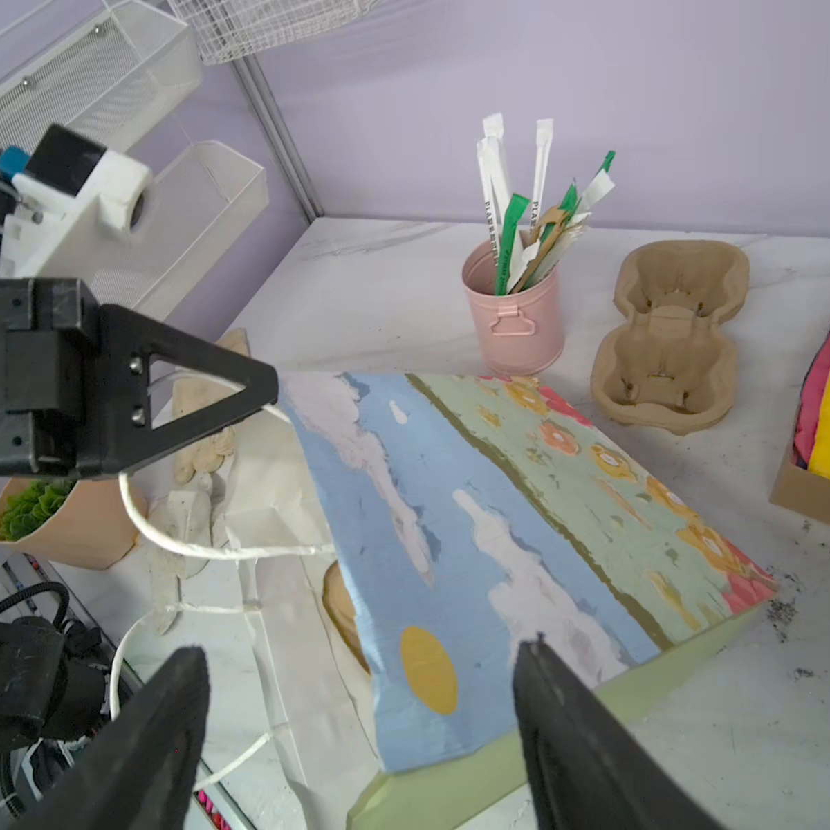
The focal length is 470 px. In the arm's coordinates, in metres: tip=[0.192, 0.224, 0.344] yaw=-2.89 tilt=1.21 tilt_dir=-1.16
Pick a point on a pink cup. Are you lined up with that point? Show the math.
Pink cup: at (517, 321)
Going straight down, the gripper lands at: (455, 731)
Error right in the picture ~ 0.076 m
Error up in the picture ~ 0.333 m
Picture right, in the arm's axes = (cos(yaw), sin(yaw)) = (cos(-2.89), sin(-2.89)) = (-0.969, -0.249)
Picture up, in the arm's axes = (-sin(yaw), cos(yaw)) = (0.249, -0.969)
Move = error right * picture right + error up * picture up = 0.076 * (-0.969, -0.249) + 0.333 * (0.249, -0.969) = (0.009, -0.342) m
Target = tip + move = (0.192, 0.224) + (0.009, -0.342) = (0.201, -0.118) m
Length of the move = sqrt(0.009**2 + (-0.342)**2) = 0.342 m
Lined up (within 0.02 m)? 0.342 >= 0.02, so no
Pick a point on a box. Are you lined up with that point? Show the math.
Box: at (822, 494)
Going straight down, the gripper lands at: (455, 731)
Error right in the picture ~ 0.234 m
Error up in the picture ~ 0.141 m
Picture right, in the arm's axes = (cos(yaw), sin(yaw)) = (cos(-2.89), sin(-2.89)) = (-0.969, -0.249)
Picture up, in the arm's axes = (-sin(yaw), cos(yaw)) = (0.249, -0.969)
Move = error right * picture right + error up * picture up = 0.234 * (-0.969, -0.249) + 0.141 * (0.249, -0.969) = (-0.192, -0.195) m
Target = tip + move = (0.192, 0.224) + (-0.192, -0.195) = (0.000, 0.029) m
Length of the move = sqrt((-0.192)**2 + (-0.195)**2) = 0.274 m
Lined up (within 0.02 m)? 0.274 >= 0.02, so no
